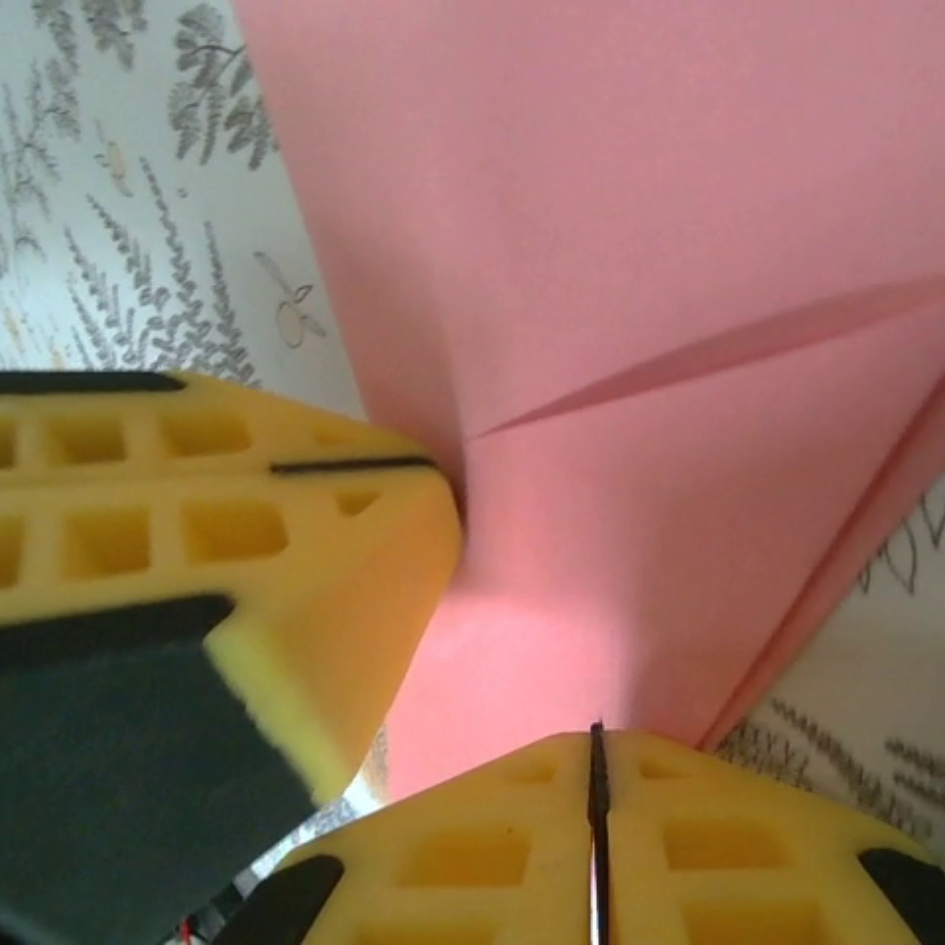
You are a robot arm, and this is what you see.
Fingers up or down in cam image for the pink paper at (x=682, y=237)	up
sideways move to the pink paper at (x=682, y=237)	right 0.3 inches
